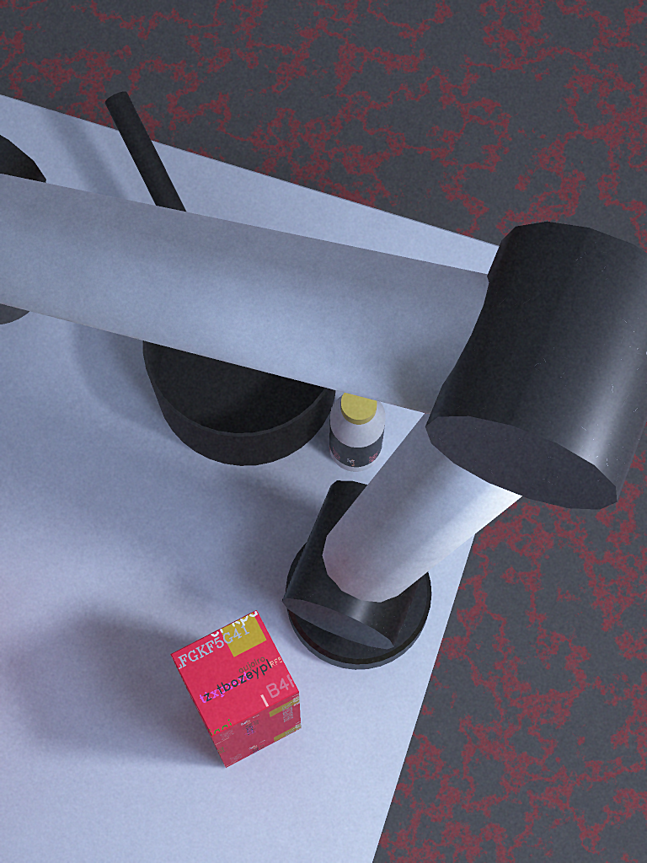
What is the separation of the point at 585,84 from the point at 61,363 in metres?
1.191

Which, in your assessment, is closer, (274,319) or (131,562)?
(274,319)

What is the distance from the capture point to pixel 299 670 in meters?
1.424

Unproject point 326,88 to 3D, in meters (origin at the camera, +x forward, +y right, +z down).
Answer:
(2.416, 0.004, -0.502)

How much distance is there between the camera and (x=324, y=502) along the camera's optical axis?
1.325 metres

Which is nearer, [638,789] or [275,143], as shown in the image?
[638,789]

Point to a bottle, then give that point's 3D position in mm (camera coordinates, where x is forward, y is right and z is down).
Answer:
(356,431), at (1386, 28, 0)

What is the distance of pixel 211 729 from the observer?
1205mm

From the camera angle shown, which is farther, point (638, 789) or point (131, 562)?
point (638, 789)

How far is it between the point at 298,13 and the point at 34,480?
1203 millimetres

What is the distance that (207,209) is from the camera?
5.104 feet

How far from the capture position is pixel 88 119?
239.9cm

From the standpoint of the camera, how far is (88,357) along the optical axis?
151.0 cm

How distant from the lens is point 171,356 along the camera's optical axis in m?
1.506

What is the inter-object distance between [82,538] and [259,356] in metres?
0.655

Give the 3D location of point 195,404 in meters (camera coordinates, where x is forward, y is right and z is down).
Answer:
(1.492, -0.116, -0.024)

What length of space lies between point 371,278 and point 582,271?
4.29 inches

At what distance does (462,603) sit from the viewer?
218.4 centimetres
